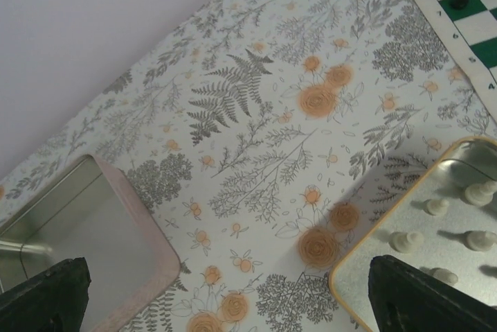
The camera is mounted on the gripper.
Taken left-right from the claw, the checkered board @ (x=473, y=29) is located 27.9 cm to the right.
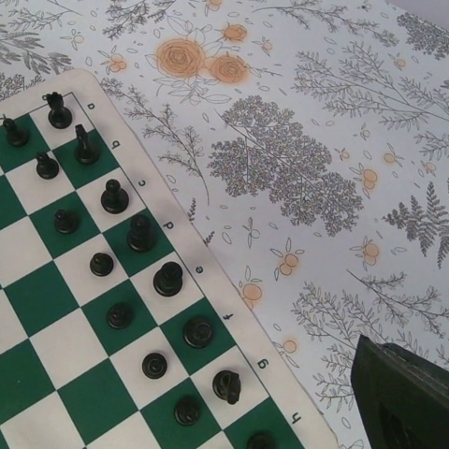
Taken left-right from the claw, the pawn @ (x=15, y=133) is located 11.9 cm to the left.
